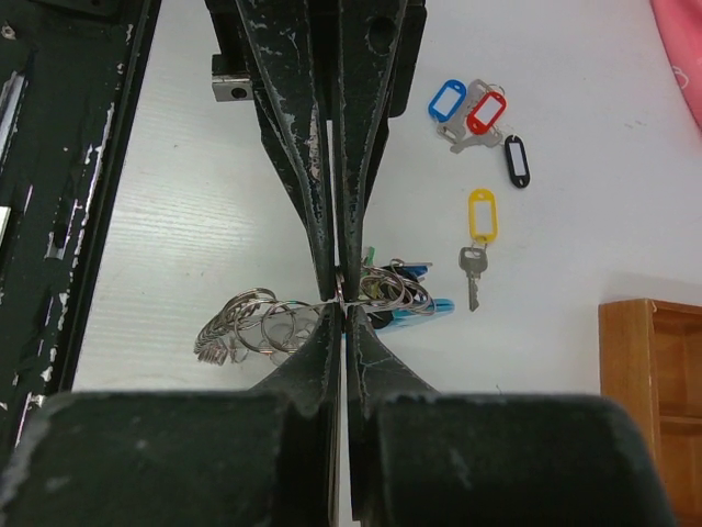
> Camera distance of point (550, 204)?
Looks like 38.2 centimetres.
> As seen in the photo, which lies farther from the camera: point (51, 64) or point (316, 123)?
Point (51, 64), I'd say.
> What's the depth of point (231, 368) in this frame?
Around 30.0 centimetres.
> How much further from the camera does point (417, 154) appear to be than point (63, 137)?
Estimated 6.0 centimetres.
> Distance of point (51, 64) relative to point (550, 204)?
Roughly 41.5 centimetres in a straight line.
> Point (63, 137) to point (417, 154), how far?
My estimate is 26.9 centimetres.
